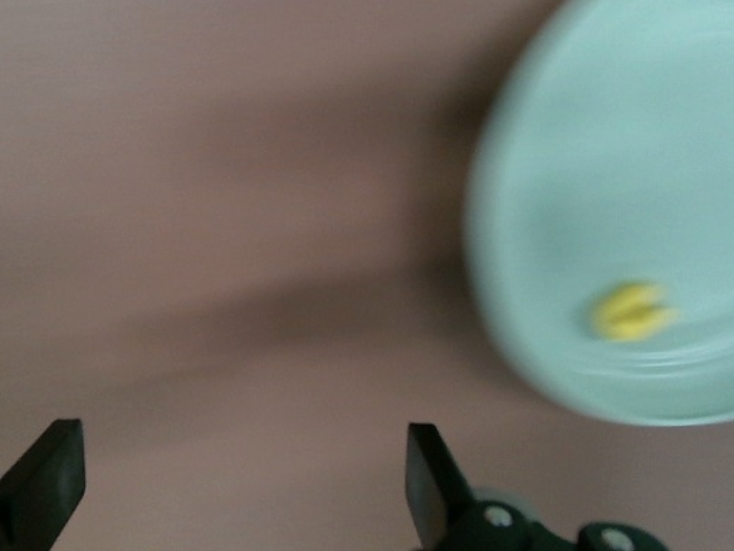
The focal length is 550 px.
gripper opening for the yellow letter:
3.1 centimetres
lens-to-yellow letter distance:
23.2 centimetres
